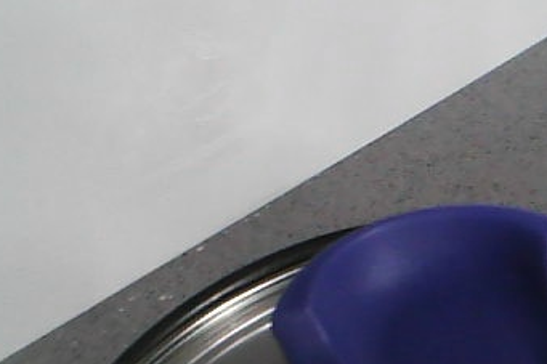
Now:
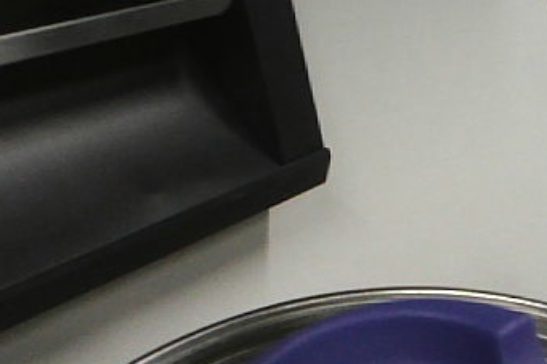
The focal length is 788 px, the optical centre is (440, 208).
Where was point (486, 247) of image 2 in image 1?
out of view
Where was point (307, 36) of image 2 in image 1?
out of view
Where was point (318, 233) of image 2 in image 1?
out of view
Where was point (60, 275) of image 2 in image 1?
out of view
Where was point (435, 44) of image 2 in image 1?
out of view
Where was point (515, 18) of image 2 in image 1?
out of view
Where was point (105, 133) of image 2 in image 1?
out of view
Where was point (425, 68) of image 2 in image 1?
out of view
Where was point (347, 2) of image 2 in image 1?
out of view
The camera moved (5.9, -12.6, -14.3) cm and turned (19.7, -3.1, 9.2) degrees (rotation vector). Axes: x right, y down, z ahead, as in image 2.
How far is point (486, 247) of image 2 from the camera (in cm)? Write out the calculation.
In image 1: out of view, so can't triangulate
Depth by eye ≈ 74.9 cm
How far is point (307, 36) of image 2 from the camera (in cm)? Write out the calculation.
In image 1: out of view, so can't triangulate
Depth by eye ≈ 54.9 cm
